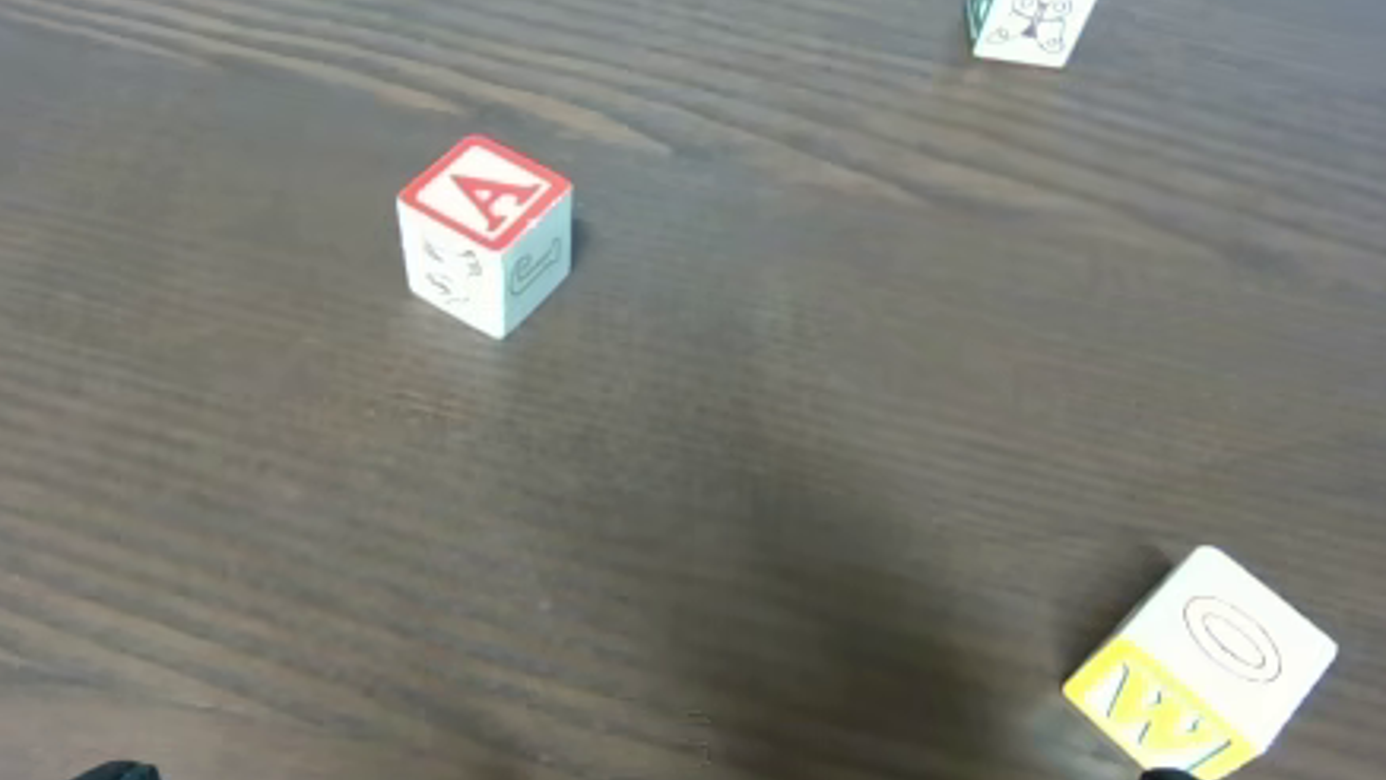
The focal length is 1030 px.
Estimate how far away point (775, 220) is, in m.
0.281
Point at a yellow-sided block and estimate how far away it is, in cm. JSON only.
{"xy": [1203, 667], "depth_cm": 18.3}
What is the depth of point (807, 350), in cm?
25.7
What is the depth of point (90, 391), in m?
0.232
